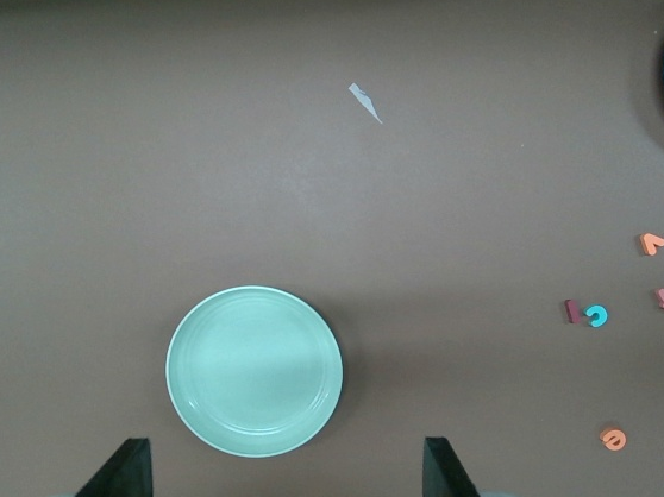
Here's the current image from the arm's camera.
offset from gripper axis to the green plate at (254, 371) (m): 0.064 to the left; 0.083 down
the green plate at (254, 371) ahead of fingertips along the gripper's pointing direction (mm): 364
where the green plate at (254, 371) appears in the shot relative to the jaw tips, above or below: above
